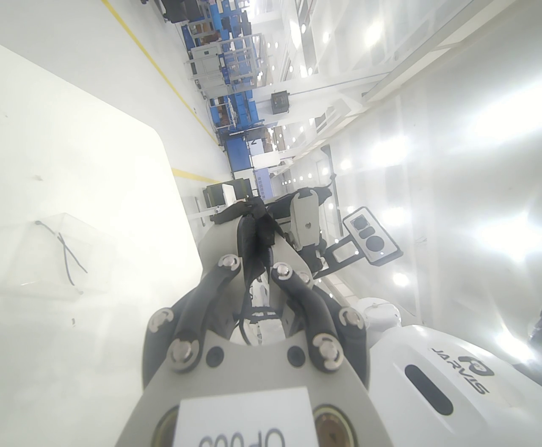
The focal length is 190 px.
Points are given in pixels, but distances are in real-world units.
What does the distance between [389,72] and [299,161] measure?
335.1 centimetres

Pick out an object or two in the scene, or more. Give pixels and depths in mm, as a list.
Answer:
- high ceiling (422,127): 3797 mm

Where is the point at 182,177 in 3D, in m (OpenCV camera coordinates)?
(-1.068, -0.612, 2.569)

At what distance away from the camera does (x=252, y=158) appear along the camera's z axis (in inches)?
256.86

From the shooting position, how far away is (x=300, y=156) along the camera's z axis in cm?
705.8

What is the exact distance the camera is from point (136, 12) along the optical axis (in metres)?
2.344

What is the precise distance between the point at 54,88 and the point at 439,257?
546.5cm

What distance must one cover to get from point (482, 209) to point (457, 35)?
278.1 centimetres

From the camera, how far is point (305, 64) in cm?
568.9

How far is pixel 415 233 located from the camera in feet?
13.941

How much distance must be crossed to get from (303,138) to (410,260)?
16.726 feet

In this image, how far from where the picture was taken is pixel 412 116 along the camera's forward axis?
3.955 meters

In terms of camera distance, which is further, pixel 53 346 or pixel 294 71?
pixel 294 71

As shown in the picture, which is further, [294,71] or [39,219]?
[294,71]

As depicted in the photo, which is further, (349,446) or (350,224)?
(350,224)

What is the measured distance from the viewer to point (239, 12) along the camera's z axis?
4.435 meters

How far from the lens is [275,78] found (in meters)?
6.031

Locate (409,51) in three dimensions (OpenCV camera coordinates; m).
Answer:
(2.930, -3.357, 3.722)
